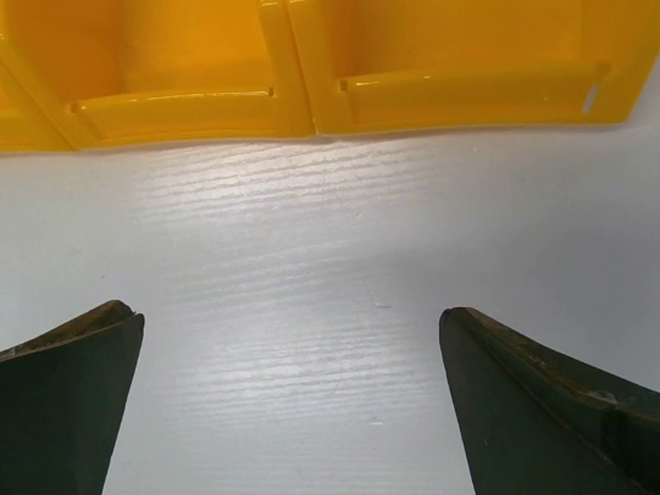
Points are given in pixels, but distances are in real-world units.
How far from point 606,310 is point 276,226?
15.8cm

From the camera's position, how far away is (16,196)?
0.960ft

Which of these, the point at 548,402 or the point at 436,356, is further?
the point at 436,356

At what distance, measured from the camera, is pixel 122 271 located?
286 mm

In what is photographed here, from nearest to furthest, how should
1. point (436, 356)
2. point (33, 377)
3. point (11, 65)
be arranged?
point (33, 377) → point (11, 65) → point (436, 356)

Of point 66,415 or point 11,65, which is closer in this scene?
point 66,415

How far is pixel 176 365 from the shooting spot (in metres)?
0.287

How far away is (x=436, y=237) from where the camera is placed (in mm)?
253

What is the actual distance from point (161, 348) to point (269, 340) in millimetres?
63

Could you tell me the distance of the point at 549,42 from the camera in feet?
0.759

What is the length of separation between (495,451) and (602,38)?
17.1 cm

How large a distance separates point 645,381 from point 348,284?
14.1 cm

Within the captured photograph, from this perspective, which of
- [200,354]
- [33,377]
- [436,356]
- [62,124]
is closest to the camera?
[33,377]

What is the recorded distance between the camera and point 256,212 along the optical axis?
0.267m

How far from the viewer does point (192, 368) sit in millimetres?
286

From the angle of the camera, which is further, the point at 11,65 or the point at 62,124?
the point at 62,124

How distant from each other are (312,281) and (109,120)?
12.3 centimetres

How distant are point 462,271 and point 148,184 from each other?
16.8cm

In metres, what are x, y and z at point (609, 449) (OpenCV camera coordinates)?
(0.037, 0.027, 0.072)

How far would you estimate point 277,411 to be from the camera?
28.0cm

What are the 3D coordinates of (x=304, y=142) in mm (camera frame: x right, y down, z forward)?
(-13, -52, 259)

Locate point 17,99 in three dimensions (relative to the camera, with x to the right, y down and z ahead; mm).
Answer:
(-136, -64, 219)

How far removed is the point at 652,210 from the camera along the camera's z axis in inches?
9.25
